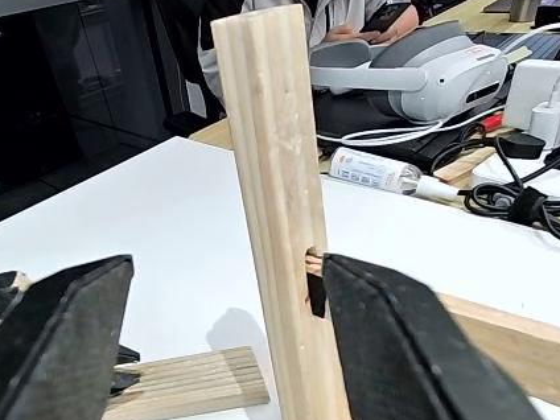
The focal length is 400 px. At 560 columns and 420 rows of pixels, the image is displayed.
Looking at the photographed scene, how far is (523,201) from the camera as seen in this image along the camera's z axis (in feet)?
1.382

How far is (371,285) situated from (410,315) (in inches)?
0.40

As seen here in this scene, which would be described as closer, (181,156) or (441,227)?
(441,227)

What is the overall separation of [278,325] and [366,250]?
0.245 m

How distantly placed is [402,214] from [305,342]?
11.92 inches

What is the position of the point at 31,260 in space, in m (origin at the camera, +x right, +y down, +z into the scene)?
(-0.272, 0.055, 0.406)

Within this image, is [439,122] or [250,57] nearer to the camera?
[250,57]

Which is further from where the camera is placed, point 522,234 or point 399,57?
point 399,57

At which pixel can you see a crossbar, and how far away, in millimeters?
(544,355), 135 millimeters

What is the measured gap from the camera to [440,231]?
0.417 m

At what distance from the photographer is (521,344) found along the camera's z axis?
5.45 inches

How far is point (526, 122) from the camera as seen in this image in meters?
0.539

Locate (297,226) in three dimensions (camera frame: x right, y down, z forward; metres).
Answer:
(0.007, 0.007, 0.162)

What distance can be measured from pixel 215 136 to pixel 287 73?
555 millimetres

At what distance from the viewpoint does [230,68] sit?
0.458 feet

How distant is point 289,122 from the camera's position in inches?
6.07

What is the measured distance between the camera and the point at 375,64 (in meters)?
0.576

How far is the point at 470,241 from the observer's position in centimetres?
40.2
